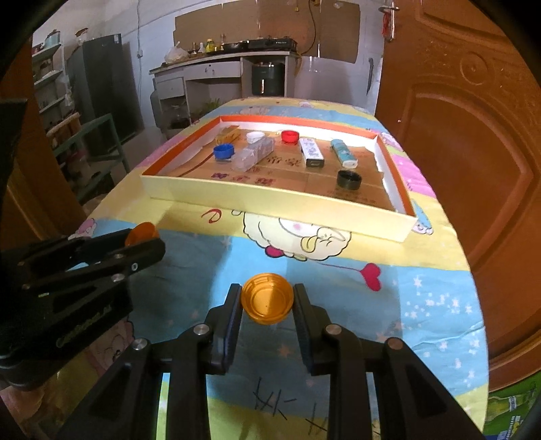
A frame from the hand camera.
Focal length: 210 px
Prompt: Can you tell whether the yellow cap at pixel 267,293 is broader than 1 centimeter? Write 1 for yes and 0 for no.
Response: 1

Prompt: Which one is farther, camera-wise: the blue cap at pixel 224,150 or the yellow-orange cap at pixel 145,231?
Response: blue cap

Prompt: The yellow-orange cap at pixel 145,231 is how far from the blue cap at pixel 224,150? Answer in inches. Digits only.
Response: 7.1

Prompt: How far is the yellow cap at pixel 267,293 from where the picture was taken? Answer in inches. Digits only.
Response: 4.4

